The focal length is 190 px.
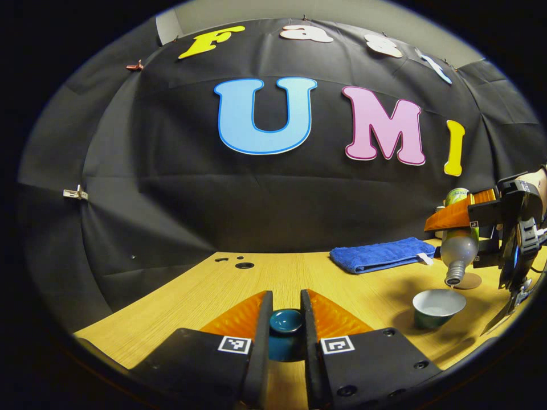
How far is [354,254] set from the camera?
48.3cm

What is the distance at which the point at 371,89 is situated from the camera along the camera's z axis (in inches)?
18.55

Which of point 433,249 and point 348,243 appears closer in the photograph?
point 433,249

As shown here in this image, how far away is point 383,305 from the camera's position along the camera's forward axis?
0.716 ft

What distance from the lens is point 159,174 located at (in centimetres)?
51.7

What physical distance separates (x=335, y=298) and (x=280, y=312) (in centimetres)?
23.5

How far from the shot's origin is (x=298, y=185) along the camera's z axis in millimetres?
558

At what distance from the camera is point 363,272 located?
0.38 metres

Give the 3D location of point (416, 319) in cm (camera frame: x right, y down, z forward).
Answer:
(17.8, 16.7, 12.8)

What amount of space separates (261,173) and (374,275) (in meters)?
0.46

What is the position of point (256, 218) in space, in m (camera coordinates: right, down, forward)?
(-0.055, 0.049, 0.584)

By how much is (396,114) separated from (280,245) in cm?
70.9

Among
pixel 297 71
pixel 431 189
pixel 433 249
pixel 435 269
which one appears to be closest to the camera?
pixel 435 269

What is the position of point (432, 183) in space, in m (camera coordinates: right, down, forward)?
(0.669, -0.110, 0.540)

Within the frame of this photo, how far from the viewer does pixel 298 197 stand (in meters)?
0.57

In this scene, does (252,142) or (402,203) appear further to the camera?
(402,203)

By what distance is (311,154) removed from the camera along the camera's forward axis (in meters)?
0.53

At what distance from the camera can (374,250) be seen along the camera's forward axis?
488 millimetres

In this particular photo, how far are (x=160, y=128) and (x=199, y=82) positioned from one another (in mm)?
228

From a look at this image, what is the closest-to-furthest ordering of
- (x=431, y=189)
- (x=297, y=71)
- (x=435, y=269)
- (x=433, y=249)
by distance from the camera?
(x=435, y=269)
(x=433, y=249)
(x=297, y=71)
(x=431, y=189)

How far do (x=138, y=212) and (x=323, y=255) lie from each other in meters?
0.67

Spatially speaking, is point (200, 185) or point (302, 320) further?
point (200, 185)

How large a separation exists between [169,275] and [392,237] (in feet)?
2.84
